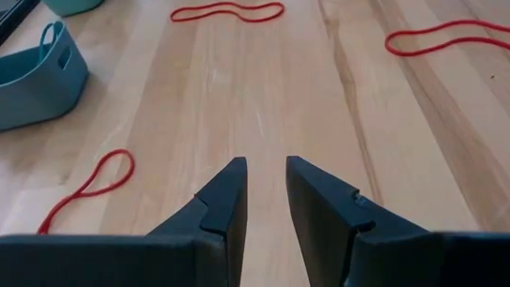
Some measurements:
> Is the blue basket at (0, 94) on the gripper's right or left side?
left
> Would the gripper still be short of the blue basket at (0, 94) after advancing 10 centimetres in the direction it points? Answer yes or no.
yes
